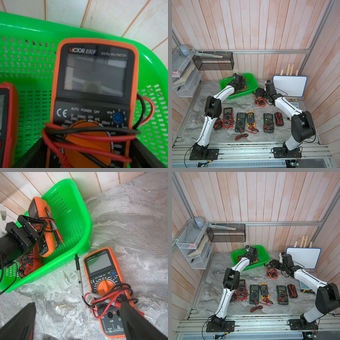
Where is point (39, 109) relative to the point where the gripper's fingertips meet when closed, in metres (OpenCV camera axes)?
(-0.078, -0.011, 0.068)

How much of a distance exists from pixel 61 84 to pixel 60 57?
0.020 m

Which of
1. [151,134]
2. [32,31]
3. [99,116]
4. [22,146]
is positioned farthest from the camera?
[151,134]

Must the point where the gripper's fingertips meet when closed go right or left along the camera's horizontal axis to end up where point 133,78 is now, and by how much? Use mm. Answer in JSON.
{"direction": "right", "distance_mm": 33}

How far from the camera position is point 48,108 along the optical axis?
0.546 ft

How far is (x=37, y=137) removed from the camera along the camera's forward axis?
0.147 metres

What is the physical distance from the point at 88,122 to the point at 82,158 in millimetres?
22

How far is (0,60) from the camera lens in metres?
0.130

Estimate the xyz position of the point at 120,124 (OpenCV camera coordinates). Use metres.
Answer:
(0.026, 0.028, 0.067)

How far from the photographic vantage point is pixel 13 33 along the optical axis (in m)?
0.103

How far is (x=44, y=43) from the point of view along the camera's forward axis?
0.116 meters

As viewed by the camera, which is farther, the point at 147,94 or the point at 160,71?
the point at 147,94

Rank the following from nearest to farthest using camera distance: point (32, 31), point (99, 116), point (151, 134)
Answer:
point (99, 116)
point (32, 31)
point (151, 134)

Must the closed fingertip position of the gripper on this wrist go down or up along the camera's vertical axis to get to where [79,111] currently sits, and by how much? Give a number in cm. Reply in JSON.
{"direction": "up", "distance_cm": 3.3}

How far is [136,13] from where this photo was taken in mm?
135

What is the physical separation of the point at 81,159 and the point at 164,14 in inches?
7.57

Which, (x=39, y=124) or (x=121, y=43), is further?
(x=39, y=124)

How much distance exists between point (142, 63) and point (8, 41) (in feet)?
0.599

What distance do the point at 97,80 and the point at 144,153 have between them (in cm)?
5.4

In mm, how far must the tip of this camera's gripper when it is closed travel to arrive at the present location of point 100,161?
34

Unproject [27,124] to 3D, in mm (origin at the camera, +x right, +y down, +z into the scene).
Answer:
(-88, 59, 150)

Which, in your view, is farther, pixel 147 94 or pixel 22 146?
pixel 147 94

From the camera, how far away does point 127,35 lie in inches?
6.47

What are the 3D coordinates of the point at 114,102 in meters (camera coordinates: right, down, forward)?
(0.023, 0.013, 0.069)

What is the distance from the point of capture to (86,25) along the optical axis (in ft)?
0.535

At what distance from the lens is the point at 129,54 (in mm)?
71

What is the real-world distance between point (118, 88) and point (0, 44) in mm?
136
